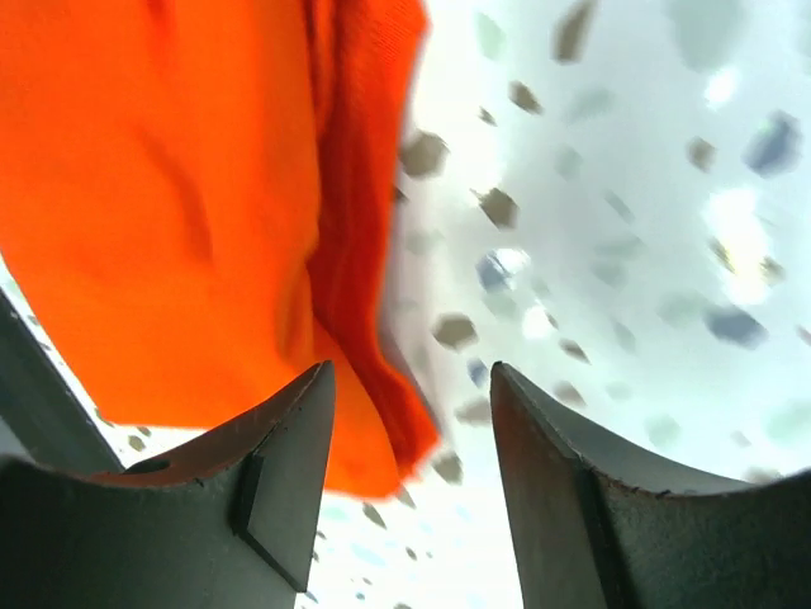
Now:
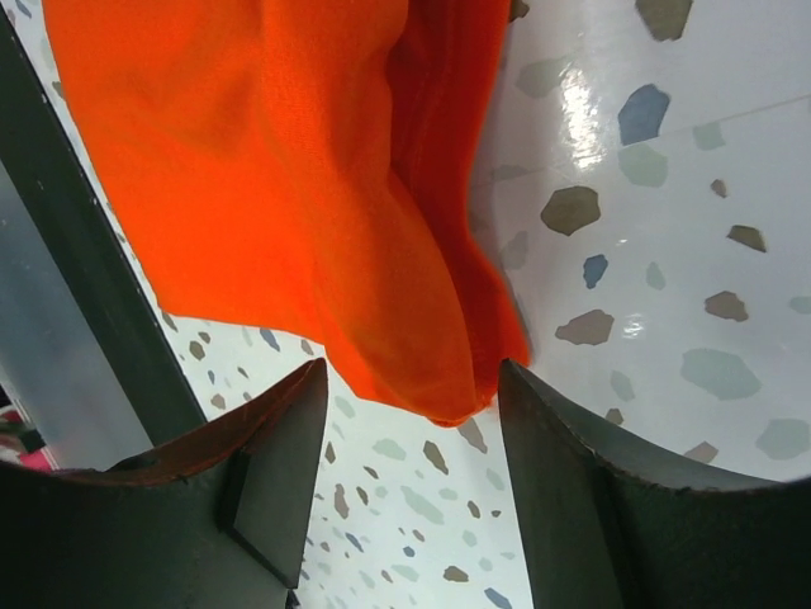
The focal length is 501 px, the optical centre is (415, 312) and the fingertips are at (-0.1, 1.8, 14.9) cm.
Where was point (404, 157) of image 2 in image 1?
[324, 307]
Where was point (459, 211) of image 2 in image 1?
[369, 343]
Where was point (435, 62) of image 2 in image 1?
[340, 232]
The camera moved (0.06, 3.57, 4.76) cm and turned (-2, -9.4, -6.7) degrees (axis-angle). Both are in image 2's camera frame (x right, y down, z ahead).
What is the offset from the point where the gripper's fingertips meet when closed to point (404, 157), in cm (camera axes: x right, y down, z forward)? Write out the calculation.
Same point in image 1: (324, 307)
Lens distortion: small
Corrected for the turn = (324, 307) rotated by (2, 9.4, 6.7) degrees = (409, 284)
Parallax in y = 284 − 157 = 127 px
Pixels from centre = 284 − 312 = -28 px
Depth = (focal length × move down − pixels from centre × move ahead) / parallax = (501 × 3.57 − (-28) × 4.76) / 127 = (1788.57 − (-133.28)) / 127 = 1921.85 / 127 = 15.1 cm
Right of the camera = (x − centre x) × depth / focal length = (404 − 415) × 15.1 / 501 = -0.3 cm
Down from the camera = (y − centre y) × depth / focal length = (157 − 312) × 15.1 / 501 = -4.7 cm
From the fingertips = (right, down, depth) − fingertips = (-0.3, -4.7, 15.1) − (-0.1, 1.8, 14.9) = (-0.2, -6.5, 0.2) cm
Would closing now pinch that exact spot? no
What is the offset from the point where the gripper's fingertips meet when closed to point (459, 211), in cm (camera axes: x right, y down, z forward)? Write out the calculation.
Same point in image 1: (369, 343)
Lens distortion: small
Corrected for the turn = (369, 343) rotated by (2, 9.4, 6.7) degrees = (449, 325)
Parallax in y = 325 − 211 = 114 px
Pixels from centre = 325 − 312 = 13 px
Depth = (focal length × move down − pixels from centre × move ahead) / parallax = (501 × 3.57 − 13 × 4.76) / 114 = (1788.57 − 61.88) / 114 = 1726.69 / 114 = 15.1 cm
Right of the camera = (x − centre x) × depth / focal length = (459 − 415) × 15.1 / 501 = 1.3 cm
Down from the camera = (y − centre y) × depth / focal length = (211 − 312) × 15.1 / 501 = -3.0 cm
From the fingertips = (right, down, depth) − fingertips = (1.3, -3.0, 15.1) − (-0.1, 1.8, 14.9) = (1.4, -4.8, 0.2) cm
Would closing now pinch that exact spot? no
